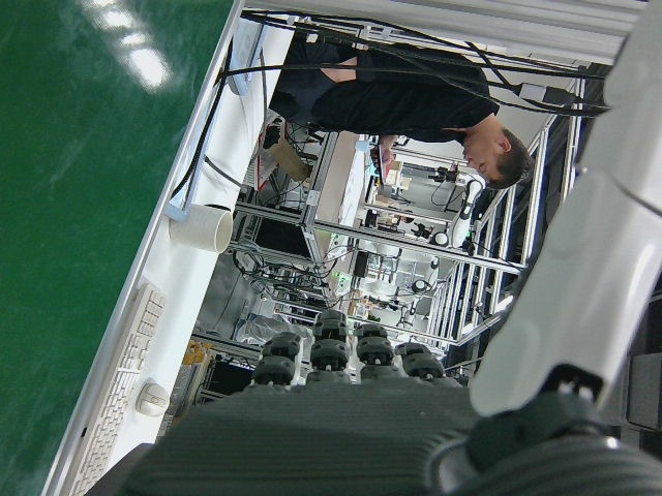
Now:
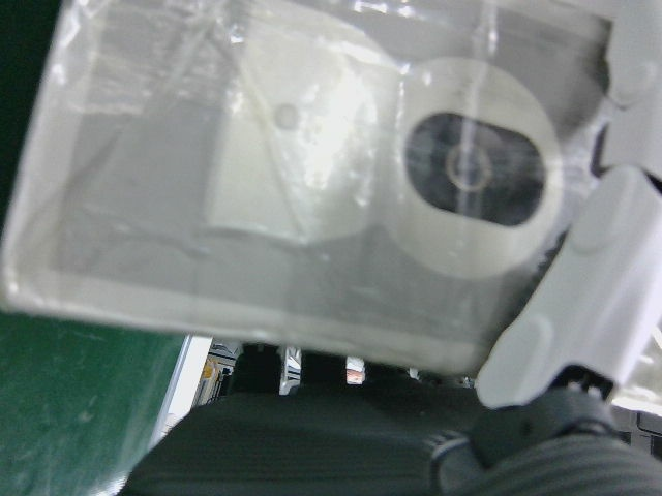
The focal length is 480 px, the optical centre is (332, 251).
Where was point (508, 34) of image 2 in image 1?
out of view
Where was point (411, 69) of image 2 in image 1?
out of view
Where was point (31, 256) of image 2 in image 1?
out of view
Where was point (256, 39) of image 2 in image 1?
out of view
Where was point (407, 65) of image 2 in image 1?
out of view
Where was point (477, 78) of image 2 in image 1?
out of view
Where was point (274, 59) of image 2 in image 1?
out of view
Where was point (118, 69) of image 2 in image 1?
out of view
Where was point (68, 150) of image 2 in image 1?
out of view
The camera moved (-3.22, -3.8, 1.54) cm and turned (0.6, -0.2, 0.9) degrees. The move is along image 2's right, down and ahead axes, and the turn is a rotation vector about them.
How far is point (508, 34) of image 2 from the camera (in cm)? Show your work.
Same point in image 1: out of view, so can't triangulate
Depth by eye ≈ 16.7 cm
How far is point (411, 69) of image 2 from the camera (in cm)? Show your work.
Same point in image 1: out of view, so can't triangulate
Depth by eye ≈ 16.0 cm
